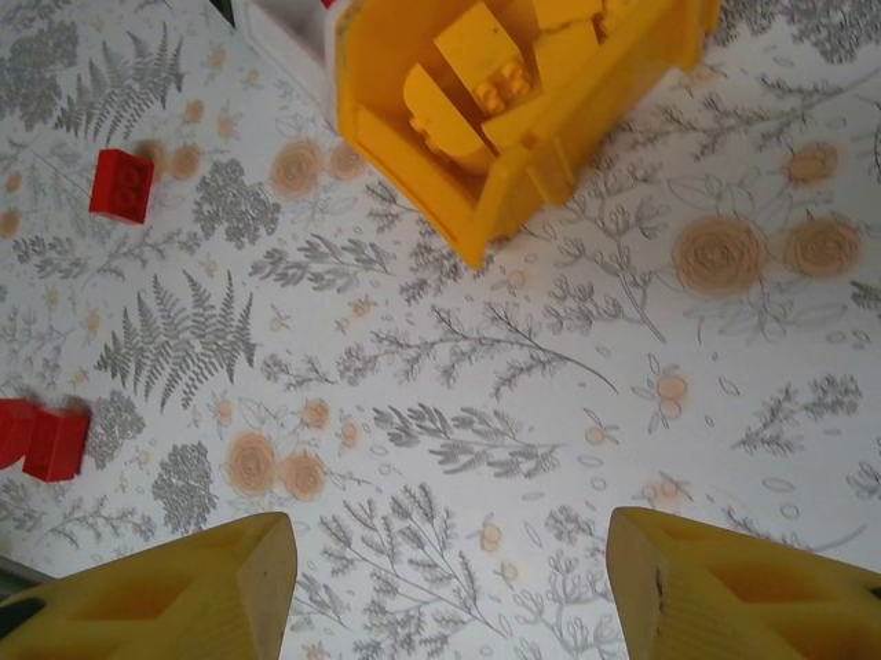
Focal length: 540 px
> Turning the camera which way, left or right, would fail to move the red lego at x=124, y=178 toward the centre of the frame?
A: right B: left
A
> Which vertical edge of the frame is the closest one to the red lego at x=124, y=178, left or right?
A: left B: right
A
